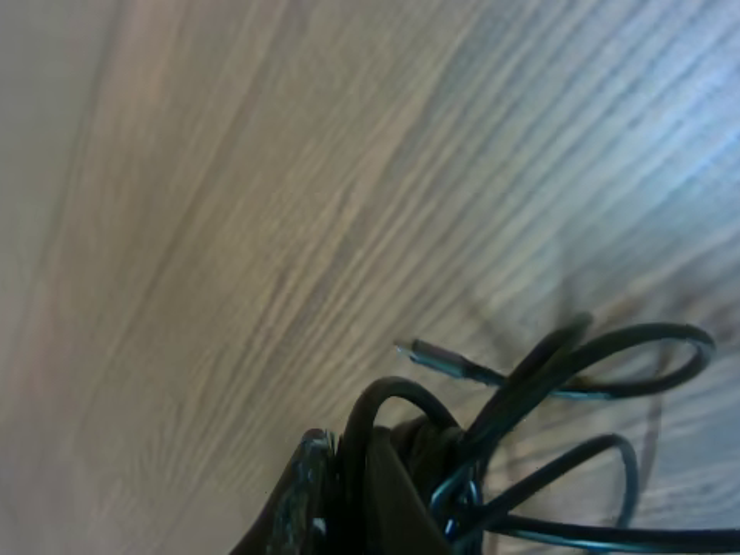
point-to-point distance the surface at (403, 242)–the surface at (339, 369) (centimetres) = 9
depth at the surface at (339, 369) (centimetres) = 29
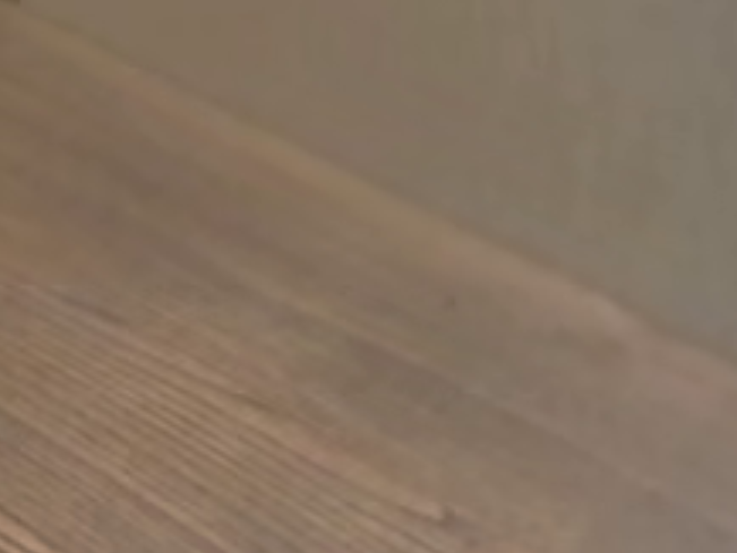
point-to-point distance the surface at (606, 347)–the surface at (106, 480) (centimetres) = 30
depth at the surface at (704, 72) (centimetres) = 58
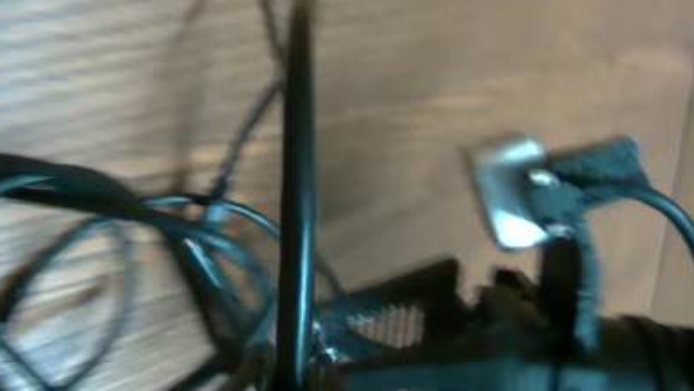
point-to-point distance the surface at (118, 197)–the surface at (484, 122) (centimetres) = 28
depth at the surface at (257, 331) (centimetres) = 31
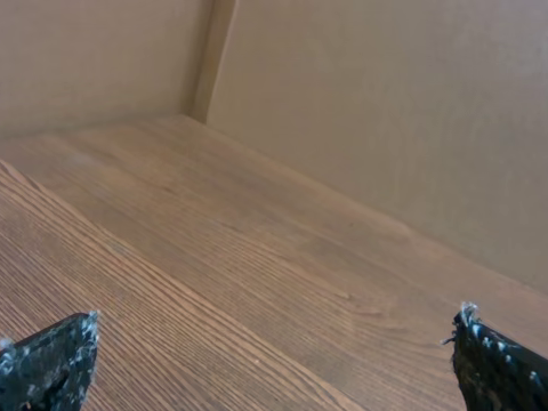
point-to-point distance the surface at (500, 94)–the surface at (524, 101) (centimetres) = 3
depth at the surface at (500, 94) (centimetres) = 50
